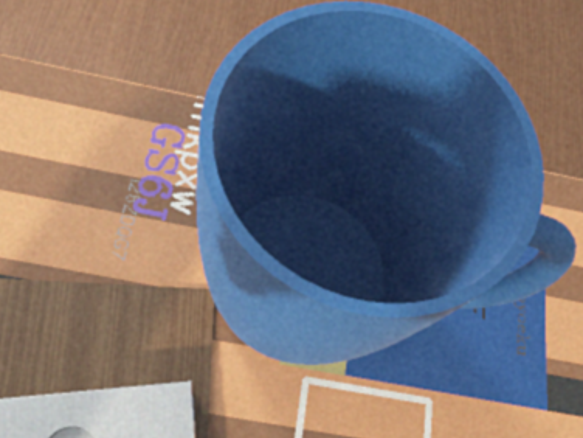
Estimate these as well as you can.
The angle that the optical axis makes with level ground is 65 degrees.
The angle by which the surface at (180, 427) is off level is 0 degrees.
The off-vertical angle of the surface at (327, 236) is 90 degrees.
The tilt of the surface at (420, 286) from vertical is 5 degrees.
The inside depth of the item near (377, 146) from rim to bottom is 0.103 meters.
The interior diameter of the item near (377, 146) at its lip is 0.083 meters.
